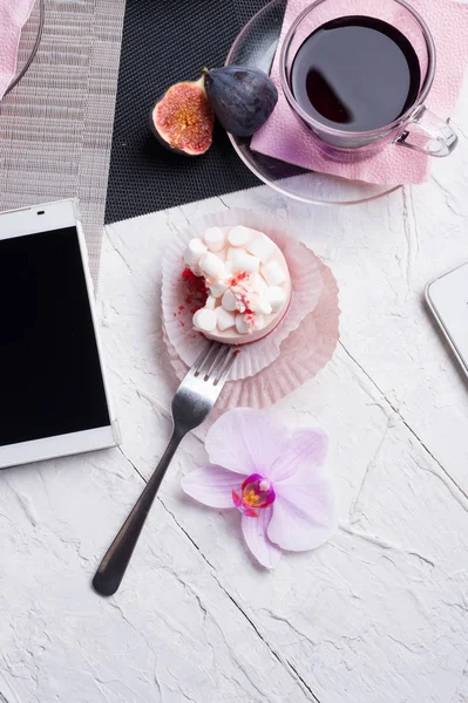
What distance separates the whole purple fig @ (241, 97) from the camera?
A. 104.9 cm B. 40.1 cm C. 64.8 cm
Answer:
C
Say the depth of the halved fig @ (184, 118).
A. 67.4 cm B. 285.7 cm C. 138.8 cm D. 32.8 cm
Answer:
A
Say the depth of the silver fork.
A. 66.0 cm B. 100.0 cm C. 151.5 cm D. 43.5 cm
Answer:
A
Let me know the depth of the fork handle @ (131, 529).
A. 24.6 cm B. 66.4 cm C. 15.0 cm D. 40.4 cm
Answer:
B
